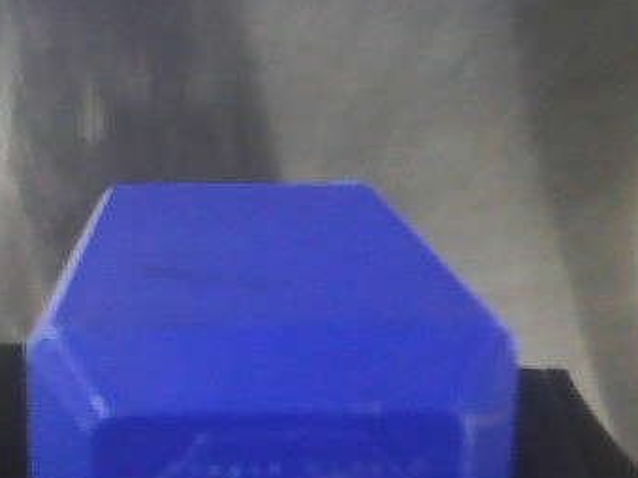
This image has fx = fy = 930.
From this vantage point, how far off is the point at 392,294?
Approximately 9.3 cm

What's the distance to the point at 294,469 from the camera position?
Approximately 7.8 cm

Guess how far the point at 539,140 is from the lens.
Approximately 27.1 cm

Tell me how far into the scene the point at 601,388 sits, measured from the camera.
Approximately 27.1 cm

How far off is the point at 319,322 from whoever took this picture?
Approximately 8.5 cm

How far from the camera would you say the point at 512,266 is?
Approximately 26.7 cm

